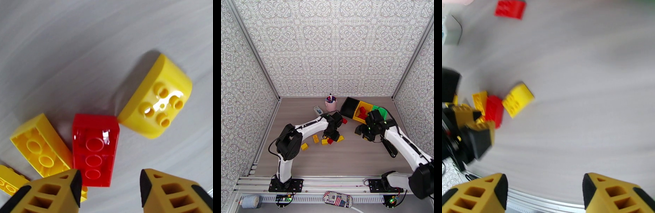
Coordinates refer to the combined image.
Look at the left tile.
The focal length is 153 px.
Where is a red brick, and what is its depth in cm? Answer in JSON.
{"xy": [95, 155], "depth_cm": 10.6}
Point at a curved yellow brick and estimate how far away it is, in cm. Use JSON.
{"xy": [156, 101], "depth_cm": 9.7}
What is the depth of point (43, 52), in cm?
9.7
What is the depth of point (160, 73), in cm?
9.2
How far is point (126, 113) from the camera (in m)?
0.108
